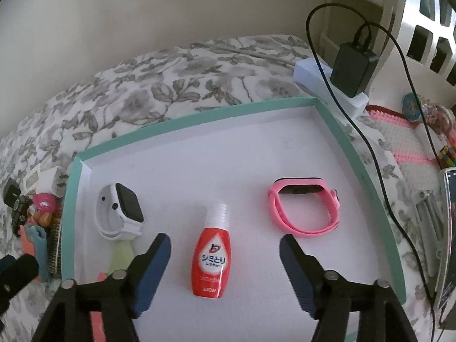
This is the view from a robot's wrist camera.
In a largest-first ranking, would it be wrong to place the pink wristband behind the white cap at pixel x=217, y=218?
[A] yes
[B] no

[A] yes

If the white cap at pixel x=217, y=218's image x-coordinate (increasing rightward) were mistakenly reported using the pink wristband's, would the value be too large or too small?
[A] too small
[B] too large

[B] too large

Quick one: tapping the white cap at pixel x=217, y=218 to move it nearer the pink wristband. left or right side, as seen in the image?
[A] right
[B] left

[B] left

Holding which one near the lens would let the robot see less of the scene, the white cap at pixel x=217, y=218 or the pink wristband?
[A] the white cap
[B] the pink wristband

[B] the pink wristband

